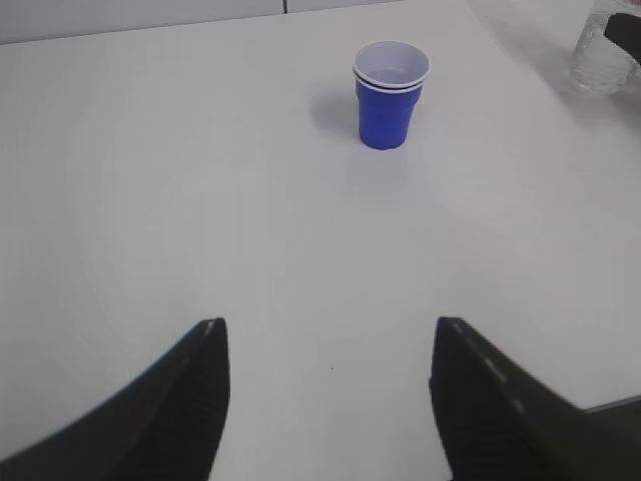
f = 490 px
end effector lateral offset to the cup at pixel (391, 69): right by 0.064 meters
fingertip approach offset of the cup at pixel (391, 69): 0.409 meters
